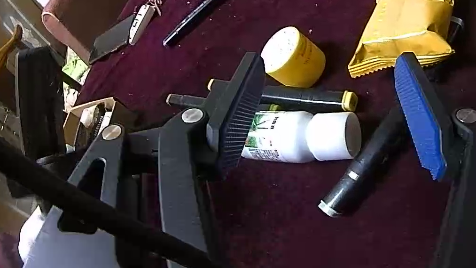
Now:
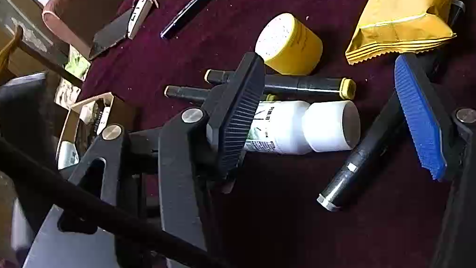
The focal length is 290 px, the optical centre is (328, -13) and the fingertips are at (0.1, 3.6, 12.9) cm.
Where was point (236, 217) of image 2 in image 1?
[238, 222]
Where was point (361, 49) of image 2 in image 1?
[363, 63]
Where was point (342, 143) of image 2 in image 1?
[344, 152]
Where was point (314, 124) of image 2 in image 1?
[317, 133]
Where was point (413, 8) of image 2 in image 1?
[414, 25]
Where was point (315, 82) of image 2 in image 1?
[318, 94]
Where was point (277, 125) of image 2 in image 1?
[281, 135]
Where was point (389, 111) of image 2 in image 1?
[390, 121]
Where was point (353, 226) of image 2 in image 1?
[354, 231]
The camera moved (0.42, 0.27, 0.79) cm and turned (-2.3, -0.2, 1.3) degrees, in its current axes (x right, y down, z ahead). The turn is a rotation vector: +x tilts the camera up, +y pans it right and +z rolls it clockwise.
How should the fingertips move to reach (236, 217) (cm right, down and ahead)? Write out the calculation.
Match in image 1: (238, 222)
Lens distortion: too large to triangulate
Depth ≈ 14.4 cm
Right of the camera ≈ -6.2 cm
Down from the camera ≈ 15.7 cm
From the fingertips = (right, down, depth) − fingertips = (-6.2, 15.7, 14.4) − (0.1, 3.6, 12.9) = (-6.3, 12.1, 1.5) cm
Between the fingers? no
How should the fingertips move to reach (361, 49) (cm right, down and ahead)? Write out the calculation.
Match in image 1: (363, 63)
Lens distortion: small
With the camera's turn undone = (363, 63) rotated by (2.3, 0.2, -1.3) degrees = (365, 50)
Shift in x = 365 − 361 = 4 px, too small to triangulate
Depth ≈ 17.0 cm
Right of the camera = (x − centre x) × depth / focal length = (361 − 328) × 17.0 / 290 = 1.9 cm
Down from the camera = (y − centre y) × depth / focal length = (49 − (-13)) × 17.0 / 290 = 3.6 cm
From the fingertips = (right, down, depth) − fingertips = (1.9, 3.6, 17.0) − (0.1, 3.6, 12.9) = (1.8, 0.0, 4.1) cm
Between the fingers? no
